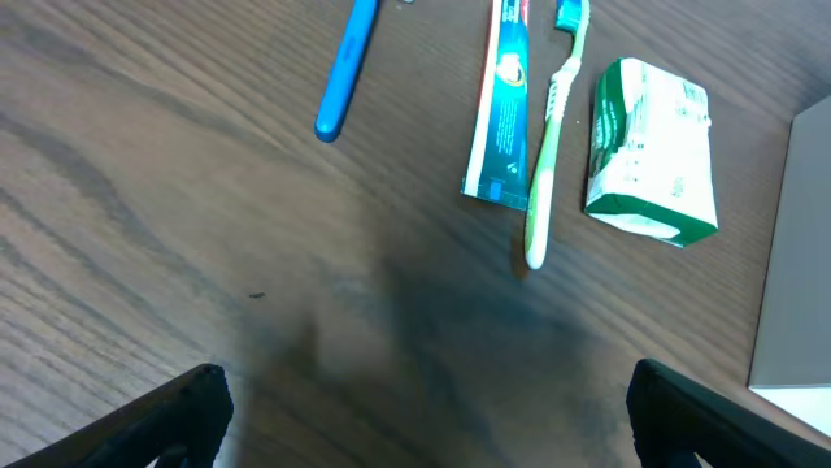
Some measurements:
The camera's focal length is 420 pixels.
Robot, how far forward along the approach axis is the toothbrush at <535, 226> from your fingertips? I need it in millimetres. Roughly 104 millimetres.
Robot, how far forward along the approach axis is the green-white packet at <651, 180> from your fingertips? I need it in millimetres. Roughly 108 millimetres.
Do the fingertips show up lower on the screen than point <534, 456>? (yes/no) No.
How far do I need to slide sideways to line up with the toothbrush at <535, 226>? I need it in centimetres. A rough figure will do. Roughly 5 centimetres right for the toothbrush at <535, 226>.
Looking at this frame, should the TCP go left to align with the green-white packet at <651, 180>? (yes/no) No
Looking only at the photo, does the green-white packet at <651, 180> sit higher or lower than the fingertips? In the photo, the green-white packet at <651, 180> appears higher than the fingertips.
